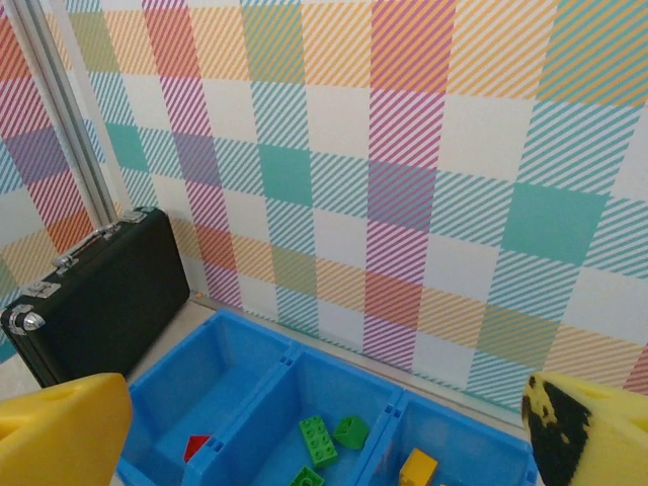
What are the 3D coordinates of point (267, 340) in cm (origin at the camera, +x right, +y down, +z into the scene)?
(-7.6, 14.2, 58.6)

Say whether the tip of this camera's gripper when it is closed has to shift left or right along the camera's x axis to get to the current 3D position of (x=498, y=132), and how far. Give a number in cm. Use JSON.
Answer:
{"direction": "right", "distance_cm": 18.9}

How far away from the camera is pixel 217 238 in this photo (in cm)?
74.0

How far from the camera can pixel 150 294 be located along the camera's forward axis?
2.230 feet

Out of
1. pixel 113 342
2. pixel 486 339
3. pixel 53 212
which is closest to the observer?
pixel 486 339

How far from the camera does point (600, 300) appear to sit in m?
0.455

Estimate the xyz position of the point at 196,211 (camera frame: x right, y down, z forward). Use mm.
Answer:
(-224, -61, 729)

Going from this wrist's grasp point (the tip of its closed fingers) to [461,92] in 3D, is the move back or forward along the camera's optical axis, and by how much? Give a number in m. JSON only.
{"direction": "forward", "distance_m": 0.327}

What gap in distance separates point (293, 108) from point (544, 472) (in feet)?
1.656

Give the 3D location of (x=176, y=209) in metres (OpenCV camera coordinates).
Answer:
(-0.271, -0.067, 0.756)

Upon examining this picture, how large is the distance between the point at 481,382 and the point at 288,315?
348 millimetres

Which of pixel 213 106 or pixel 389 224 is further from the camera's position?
pixel 213 106

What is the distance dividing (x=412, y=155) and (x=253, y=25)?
0.256 meters

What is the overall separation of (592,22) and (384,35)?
0.625ft

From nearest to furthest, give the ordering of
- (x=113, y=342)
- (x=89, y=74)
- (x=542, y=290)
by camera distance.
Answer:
(x=542, y=290) < (x=113, y=342) < (x=89, y=74)

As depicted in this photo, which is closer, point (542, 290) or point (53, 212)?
point (542, 290)

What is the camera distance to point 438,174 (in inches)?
18.71

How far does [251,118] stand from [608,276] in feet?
1.601

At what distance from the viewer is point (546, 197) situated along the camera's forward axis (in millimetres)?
430

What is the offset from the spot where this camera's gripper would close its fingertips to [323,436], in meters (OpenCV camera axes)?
(0.004, 0.223, 0.438)

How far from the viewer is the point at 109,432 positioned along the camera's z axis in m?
0.086

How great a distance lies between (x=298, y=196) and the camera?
1.958ft

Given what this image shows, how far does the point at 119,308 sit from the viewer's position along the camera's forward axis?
0.609 metres

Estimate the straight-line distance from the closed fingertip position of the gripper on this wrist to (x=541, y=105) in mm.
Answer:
407

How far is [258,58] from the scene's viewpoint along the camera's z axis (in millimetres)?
513

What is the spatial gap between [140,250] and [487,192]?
0.522m

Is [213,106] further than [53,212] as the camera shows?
No
